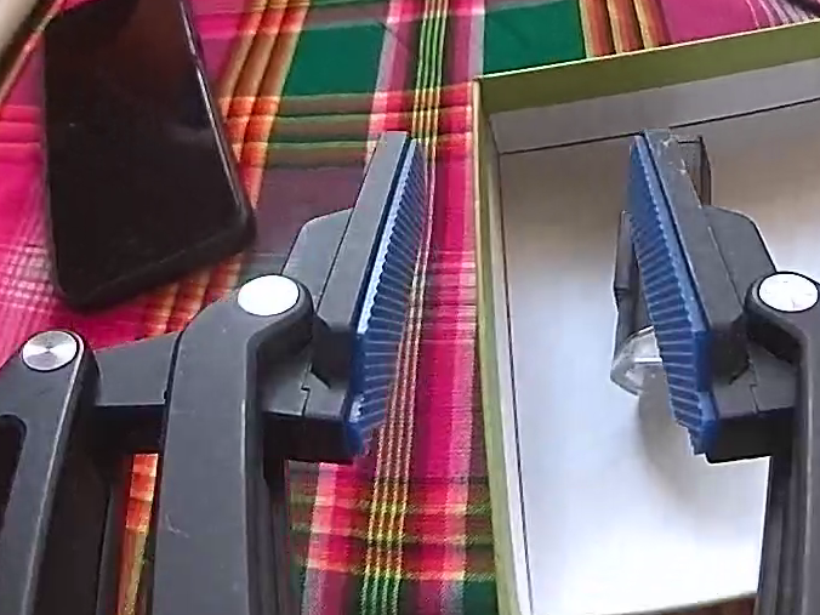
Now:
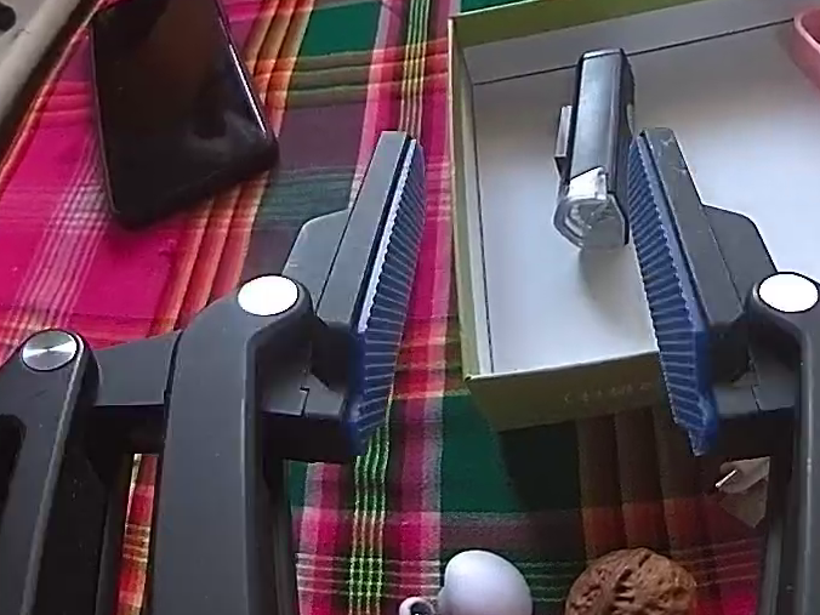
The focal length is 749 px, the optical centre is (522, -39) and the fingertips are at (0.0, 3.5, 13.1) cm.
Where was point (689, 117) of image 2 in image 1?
[767, 203]
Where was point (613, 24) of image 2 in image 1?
[680, 90]
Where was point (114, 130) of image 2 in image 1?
[61, 180]
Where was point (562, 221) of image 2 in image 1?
[619, 375]
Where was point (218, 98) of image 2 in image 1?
[185, 148]
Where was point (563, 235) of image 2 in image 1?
[618, 386]
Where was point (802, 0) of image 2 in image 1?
out of view
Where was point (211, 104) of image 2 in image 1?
[175, 156]
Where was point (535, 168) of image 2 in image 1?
[578, 271]
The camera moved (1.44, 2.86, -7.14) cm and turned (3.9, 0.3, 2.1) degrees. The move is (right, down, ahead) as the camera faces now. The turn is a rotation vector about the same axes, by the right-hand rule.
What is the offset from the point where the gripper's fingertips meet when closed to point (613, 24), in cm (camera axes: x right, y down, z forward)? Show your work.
Match in image 1: (680, 90)
Lens distortion: small
Corrected for the turn = (680, 90) rotated by (-3.9, -0.3, -2.1) degrees = (684, 137)
Disparity in y = 137 − 24 = 113 px
Pixels from centre = 137 − (-39) = 176 px
Depth = (focal length × move down − pixels from centre × move ahead) / disparity = (749 × 2.86 − 176 × (-7.14)) / 113 = (2142.14 − (-1256.64)) / 113 = 3398.78 / 113 = 30.1 cm
Right of the camera = (x − centre x) × depth / focal length = (613 − 522) × 30.1 / 749 = 3.7 cm
Down from the camera = (y − centre y) × depth / focal length = (24 − (-39)) × 30.1 / 749 = 2.5 cm
Offset = (right, down, depth) − fingertips = (3.7, 2.5, 30.1) − (0.0, 3.5, 13.1) = (3.7, -1.0, 17.0) cm
Between the fingers? no
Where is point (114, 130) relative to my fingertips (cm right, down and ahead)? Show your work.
Match in image 1: (61, 180)
Lens distortion: too large to triangulate
Estimated depth ≈ 30.3 cm
Right of the camera ≈ -18.8 cm
Down from the camera ≈ 7.8 cm
Offset = (right, down, depth) − fingertips = (-18.8, 7.8, 30.3) − (0.0, 3.5, 13.1) = (-18.8, 4.3, 17.2) cm
Between the fingers? no
